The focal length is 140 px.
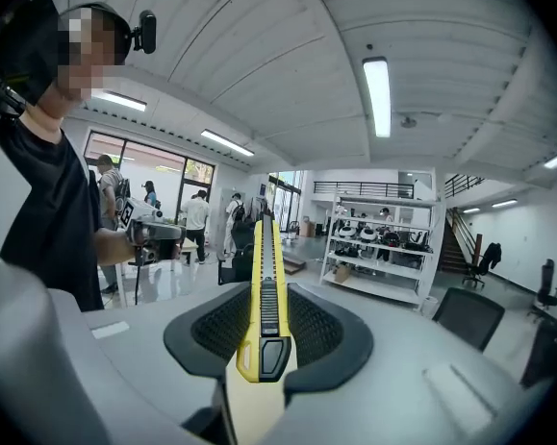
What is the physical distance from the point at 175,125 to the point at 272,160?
276.5 cm

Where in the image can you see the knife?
[265, 288]

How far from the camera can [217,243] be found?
394.5cm

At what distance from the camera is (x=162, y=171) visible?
9.784 ft

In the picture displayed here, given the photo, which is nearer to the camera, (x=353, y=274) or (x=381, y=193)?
(x=353, y=274)

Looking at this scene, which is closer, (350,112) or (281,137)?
(350,112)

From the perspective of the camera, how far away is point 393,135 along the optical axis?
1828 mm

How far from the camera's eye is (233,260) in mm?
1236

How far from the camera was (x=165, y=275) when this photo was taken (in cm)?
217.4

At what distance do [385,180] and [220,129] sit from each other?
311.22 inches

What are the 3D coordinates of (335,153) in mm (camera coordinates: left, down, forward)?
(-1319, -1569, 3012)

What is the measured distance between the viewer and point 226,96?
1.55 meters

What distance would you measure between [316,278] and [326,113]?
124.92 inches

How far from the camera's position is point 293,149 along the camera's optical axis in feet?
10.30

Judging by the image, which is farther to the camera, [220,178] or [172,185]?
[220,178]

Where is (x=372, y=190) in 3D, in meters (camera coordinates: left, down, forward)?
(-5.004, -1.612, 6.870)

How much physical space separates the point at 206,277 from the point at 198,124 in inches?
120.95

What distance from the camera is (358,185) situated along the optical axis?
6734 millimetres
